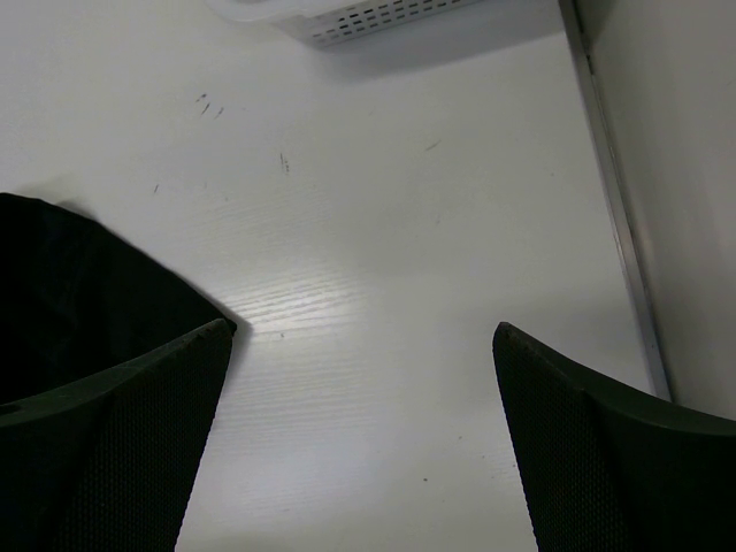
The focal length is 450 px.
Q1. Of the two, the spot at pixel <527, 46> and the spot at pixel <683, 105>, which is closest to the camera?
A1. The spot at pixel <683, 105>, by the look of it.

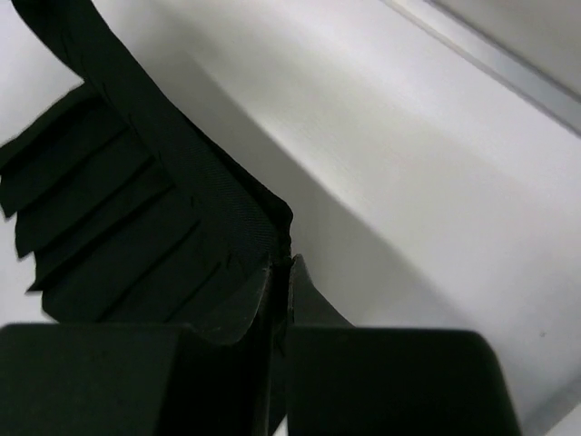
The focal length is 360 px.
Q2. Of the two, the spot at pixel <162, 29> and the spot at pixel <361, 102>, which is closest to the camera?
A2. The spot at pixel <361, 102>, by the look of it.

